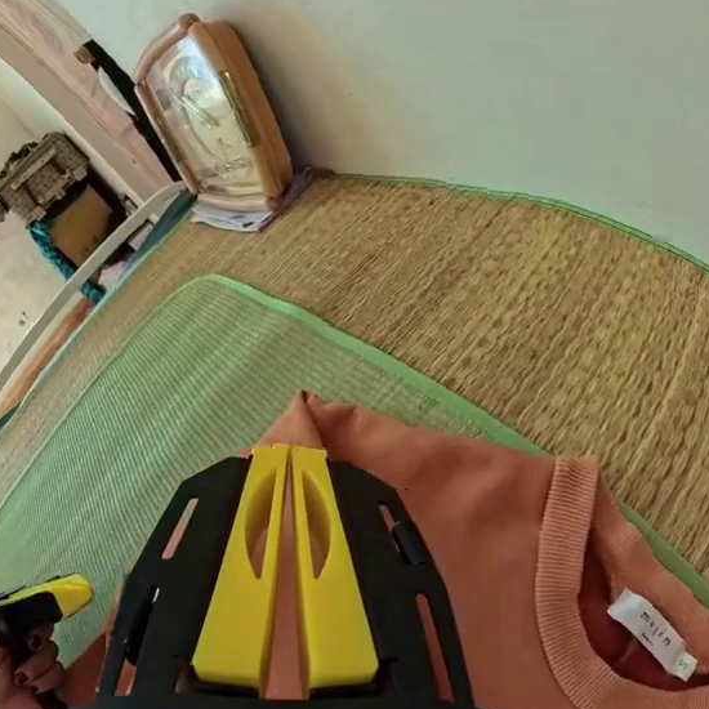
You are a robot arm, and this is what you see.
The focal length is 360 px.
Query: Which is more close to camera, the spot at x=45, y=405 or the spot at x=4, y=310?
Result: the spot at x=45, y=405
Query: Quick one: the spot at x=199, y=342 nearer the lens than the spot at x=587, y=321?
Result: no
Query: Which is nearer to us in this shot, the spot at x=338, y=141 or the spot at x=414, y=146?
Result: the spot at x=414, y=146
Query: How far from the camera would you say the spot at x=307, y=141 is? Say it as you would aloud.
Result: fifty-nine centimetres
Query: How far would I have to move to get from the spot at x=45, y=405 to the spot at x=587, y=321 in a straight line? Say it as you would aloud.
Result: ninety-three centimetres
